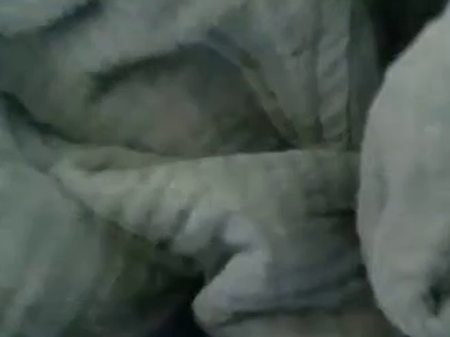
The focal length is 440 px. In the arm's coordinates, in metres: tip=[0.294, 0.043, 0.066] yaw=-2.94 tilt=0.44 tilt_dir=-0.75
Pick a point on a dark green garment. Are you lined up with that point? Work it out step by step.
Dark green garment: pixel (297, 294)
Going straight down, the gripper lands at: (325, 302)
Offset right in the picture ≈ 0.000 m
Offset up in the picture ≈ 0.006 m
Picture right, in the arm's axes = (cos(yaw), sin(yaw)) = (cos(-2.94), sin(-2.94)) = (-0.980, -0.200)
Picture up, in the arm's axes = (-sin(yaw), cos(yaw)) = (0.200, -0.980)
Move = offset right × picture right + offset up × picture up = 0.000 × (-0.980, -0.200) + 0.006 × (0.200, -0.980) = (0.001, -0.006) m
Goal = tip + move = (0.294, 0.043) + (0.001, -0.006) = (0.295, 0.037) m
Length of the move = √(0.001² + (-0.006)²) = 0.006 m
Lined up (within 0.02 m)? 0.006 < 0.02, so yes
